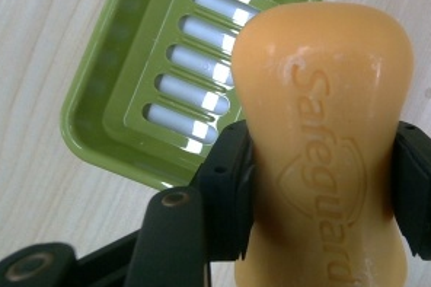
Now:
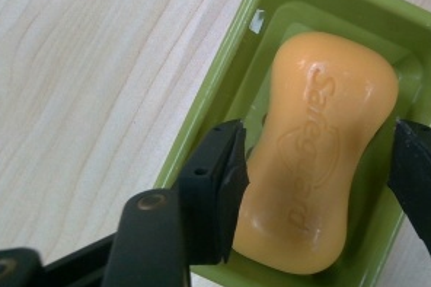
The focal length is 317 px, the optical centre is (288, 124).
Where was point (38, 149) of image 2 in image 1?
out of view
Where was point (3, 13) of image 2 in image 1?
out of view
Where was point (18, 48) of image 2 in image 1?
out of view
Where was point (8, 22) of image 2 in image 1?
out of view
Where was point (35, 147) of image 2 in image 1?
out of view
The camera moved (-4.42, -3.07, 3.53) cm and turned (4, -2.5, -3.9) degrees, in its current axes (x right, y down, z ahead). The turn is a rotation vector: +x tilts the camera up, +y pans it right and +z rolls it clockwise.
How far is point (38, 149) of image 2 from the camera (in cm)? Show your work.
In image 1: out of view, so can't triangulate
Estimated depth ≈ 15.0 cm
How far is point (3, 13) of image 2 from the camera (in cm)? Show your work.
In image 1: out of view, so can't triangulate
Estimated depth ≈ 15.2 cm
